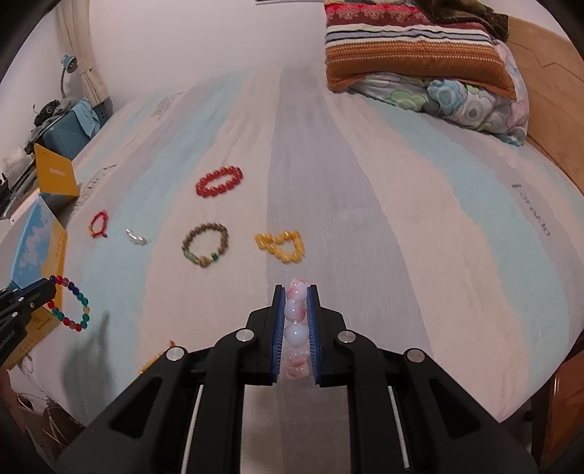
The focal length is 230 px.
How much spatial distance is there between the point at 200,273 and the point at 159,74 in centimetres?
124.9

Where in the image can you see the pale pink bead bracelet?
(296, 324)

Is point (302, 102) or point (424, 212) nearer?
point (424, 212)

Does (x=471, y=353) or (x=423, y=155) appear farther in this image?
(x=423, y=155)

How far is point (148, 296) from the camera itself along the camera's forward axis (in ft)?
0.695

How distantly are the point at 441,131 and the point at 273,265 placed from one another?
58.6cm

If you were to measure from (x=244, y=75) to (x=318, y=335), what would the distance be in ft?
3.732

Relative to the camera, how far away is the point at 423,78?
1.658 ft

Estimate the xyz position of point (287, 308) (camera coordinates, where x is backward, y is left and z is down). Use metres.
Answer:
(-0.119, 0.006, 0.038)

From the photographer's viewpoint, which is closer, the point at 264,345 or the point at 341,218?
the point at 264,345

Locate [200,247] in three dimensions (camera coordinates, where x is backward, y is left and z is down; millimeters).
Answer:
(-251, 117, 11)

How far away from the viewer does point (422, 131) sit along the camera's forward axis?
46.5 cm

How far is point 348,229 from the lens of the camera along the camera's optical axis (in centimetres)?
26.1

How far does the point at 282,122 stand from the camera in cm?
50.2

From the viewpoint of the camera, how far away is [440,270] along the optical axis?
21.6 cm

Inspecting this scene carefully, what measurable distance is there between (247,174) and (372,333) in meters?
0.295

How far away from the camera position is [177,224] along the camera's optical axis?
0.923ft

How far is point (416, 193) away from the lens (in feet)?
0.979
